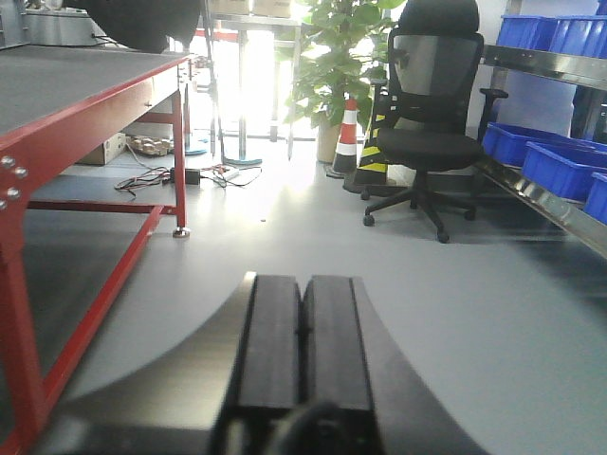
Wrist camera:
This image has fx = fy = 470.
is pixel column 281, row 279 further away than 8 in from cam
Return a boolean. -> false
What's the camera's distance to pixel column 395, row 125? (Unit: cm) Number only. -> 261.0
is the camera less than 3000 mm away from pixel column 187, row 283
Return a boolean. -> true
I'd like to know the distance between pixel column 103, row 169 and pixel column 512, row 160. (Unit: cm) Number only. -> 232.4
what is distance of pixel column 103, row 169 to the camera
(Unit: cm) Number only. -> 291.0
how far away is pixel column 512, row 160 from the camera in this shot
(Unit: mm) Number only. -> 2238
